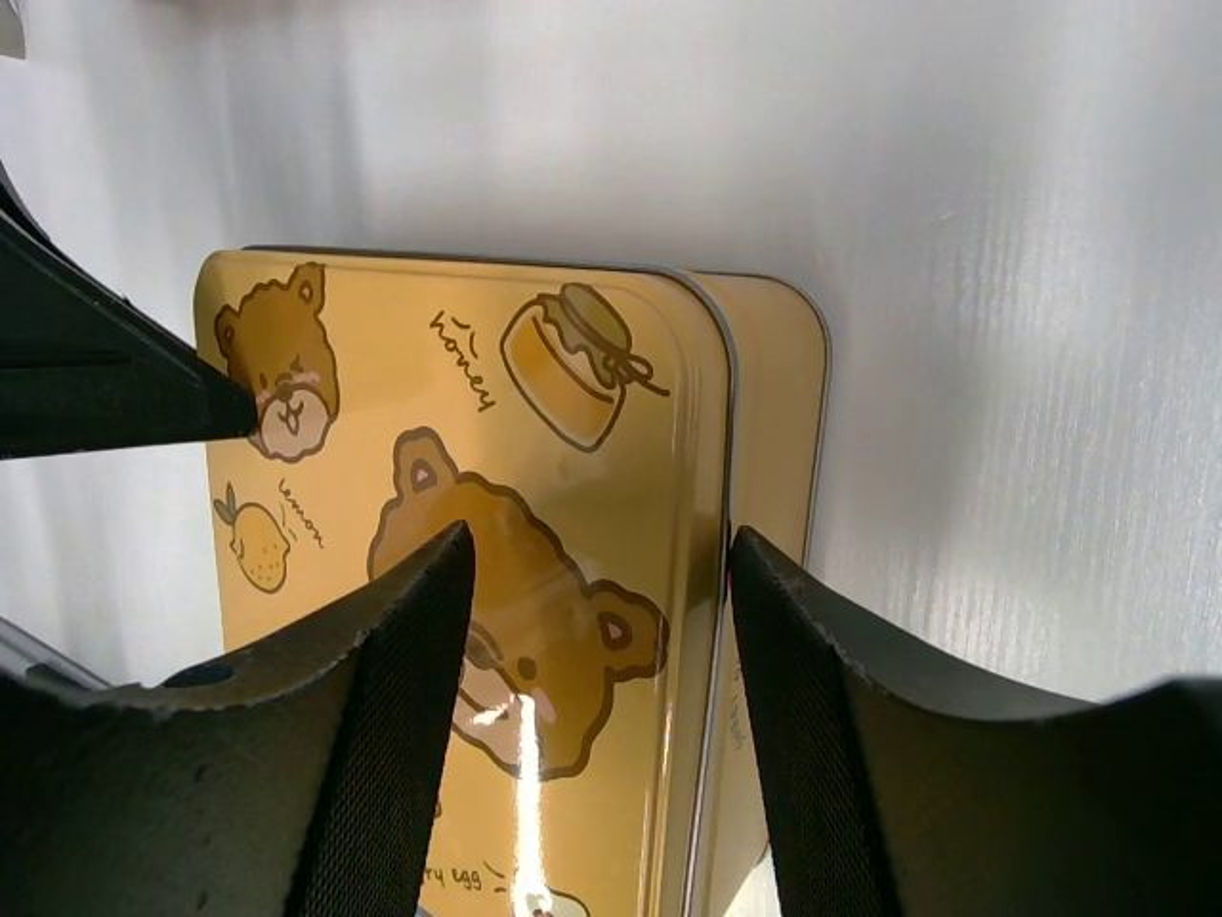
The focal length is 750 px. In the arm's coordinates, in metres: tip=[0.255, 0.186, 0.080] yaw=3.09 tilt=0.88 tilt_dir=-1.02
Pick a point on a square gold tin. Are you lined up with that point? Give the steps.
Square gold tin: at (604, 415)
Going straight down, the gripper lands at: (599, 547)
Offset right in the image ≈ 0.004 m
Offset up in the image ≈ 0.027 m
Image right, in the arm's axes = (cos(yaw), sin(yaw)) = (cos(3.09), sin(3.09)) = (-0.999, 0.052)
Image up, in the arm's axes = (-sin(yaw), cos(yaw)) = (-0.052, -0.999)
Move = offset right × image right + offset up × image up = 0.004 × (-0.999, 0.052) + 0.027 × (-0.052, -0.999) = (-0.005, -0.027) m
New position = tip + move = (0.255, 0.186) + (-0.005, -0.027) = (0.250, 0.159) m
Length of the move = √((-0.005)² + (-0.027)²) = 0.027 m
Lined up (within 0.02 m)? 0.027 ≥ 0.02, so no
